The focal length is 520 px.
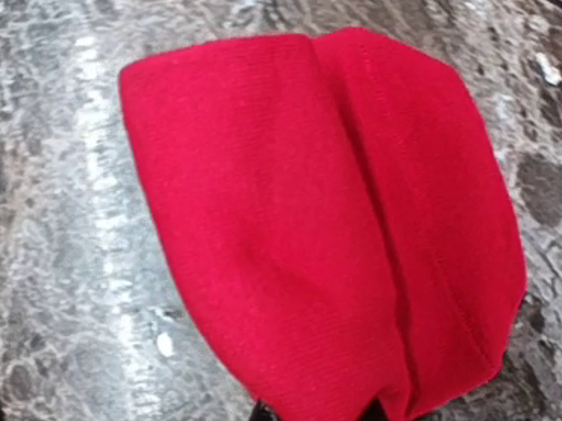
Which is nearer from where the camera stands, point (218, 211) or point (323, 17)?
point (218, 211)

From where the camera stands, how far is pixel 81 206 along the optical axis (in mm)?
103

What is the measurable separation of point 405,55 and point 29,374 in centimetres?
10.2

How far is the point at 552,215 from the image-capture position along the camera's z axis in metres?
0.10

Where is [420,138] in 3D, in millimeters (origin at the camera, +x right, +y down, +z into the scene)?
(26, -14, 96)

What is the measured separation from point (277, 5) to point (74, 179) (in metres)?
0.06

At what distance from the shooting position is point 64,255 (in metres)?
0.10

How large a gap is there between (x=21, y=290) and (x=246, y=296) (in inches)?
2.31

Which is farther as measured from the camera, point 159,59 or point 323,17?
point 323,17

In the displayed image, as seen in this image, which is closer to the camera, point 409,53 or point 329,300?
point 329,300

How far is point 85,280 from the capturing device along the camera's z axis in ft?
0.33

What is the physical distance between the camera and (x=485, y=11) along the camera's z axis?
10.9cm

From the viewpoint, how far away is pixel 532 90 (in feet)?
0.35

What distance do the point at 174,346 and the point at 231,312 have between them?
0.112 feet

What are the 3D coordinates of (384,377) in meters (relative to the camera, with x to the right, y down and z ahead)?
(0.016, 0.026, 0.076)

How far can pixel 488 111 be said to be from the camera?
0.349ft

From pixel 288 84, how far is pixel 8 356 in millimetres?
82

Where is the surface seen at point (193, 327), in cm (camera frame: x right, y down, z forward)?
(-1.8, 2.3, 10.1)

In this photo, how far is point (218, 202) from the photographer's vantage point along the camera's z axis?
0.07m

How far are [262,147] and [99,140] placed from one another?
0.152 ft

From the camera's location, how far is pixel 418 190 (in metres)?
0.10
